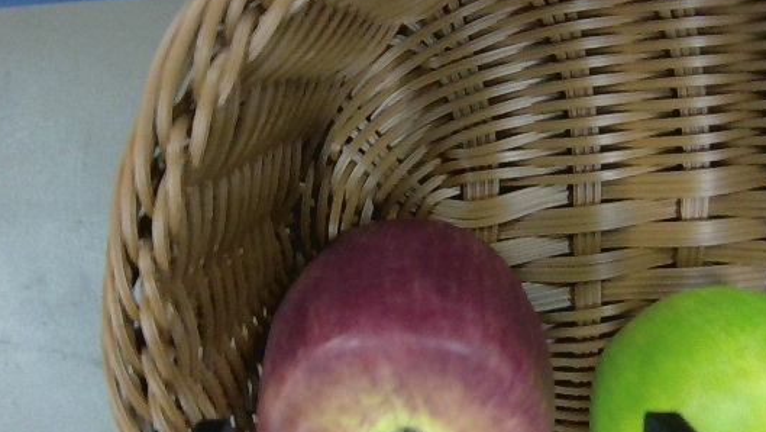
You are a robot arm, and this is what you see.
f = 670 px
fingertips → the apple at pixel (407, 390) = 0.015 m
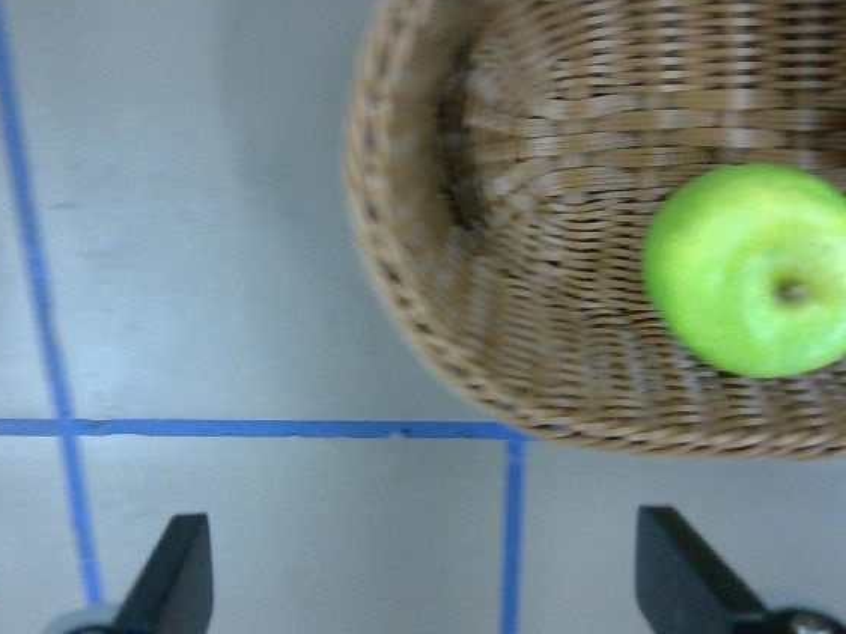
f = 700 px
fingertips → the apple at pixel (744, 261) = 0.181 m
